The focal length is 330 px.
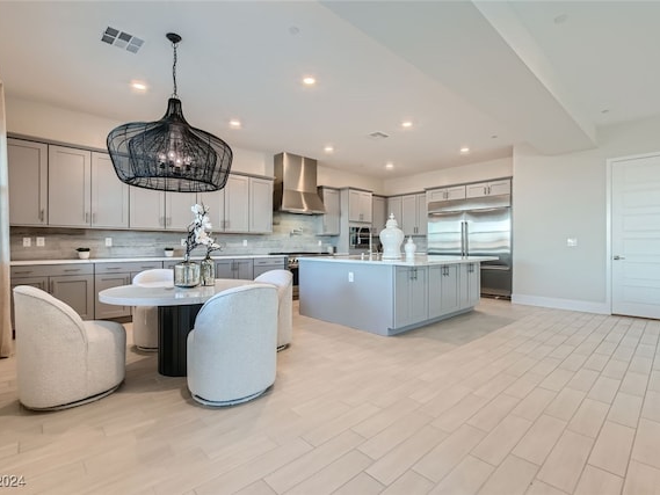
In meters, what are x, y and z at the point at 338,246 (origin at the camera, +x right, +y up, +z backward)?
(0.20, 0.03, -7.93)

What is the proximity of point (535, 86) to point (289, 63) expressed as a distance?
2367 millimetres

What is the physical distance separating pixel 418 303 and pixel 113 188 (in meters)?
4.45

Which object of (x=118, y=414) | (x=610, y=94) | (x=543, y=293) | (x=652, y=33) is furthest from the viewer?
(x=543, y=293)

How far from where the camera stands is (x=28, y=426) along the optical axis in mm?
1953

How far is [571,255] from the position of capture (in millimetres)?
5394

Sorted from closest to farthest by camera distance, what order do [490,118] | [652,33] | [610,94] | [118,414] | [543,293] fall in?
1. [118,414]
2. [652,33]
3. [610,94]
4. [490,118]
5. [543,293]

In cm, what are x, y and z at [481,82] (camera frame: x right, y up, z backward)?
(141, 153, -308)

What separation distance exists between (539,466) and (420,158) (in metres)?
6.16

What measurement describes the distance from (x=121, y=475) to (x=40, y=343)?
107 centimetres

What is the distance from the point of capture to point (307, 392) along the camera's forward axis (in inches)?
94.3

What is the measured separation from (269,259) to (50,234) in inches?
122

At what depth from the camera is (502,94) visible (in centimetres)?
331

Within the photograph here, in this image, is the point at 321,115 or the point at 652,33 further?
the point at 321,115

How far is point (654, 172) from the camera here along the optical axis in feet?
15.3

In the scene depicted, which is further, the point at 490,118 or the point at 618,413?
the point at 490,118

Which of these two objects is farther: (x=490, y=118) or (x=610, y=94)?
(x=490, y=118)

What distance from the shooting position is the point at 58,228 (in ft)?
14.7

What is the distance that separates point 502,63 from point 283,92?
2.30 metres

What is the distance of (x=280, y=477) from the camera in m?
1.53

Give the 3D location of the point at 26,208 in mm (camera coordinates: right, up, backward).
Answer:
(-3709, 482, -4063)

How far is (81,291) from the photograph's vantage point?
13.7ft

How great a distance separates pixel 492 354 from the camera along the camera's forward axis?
10.5ft
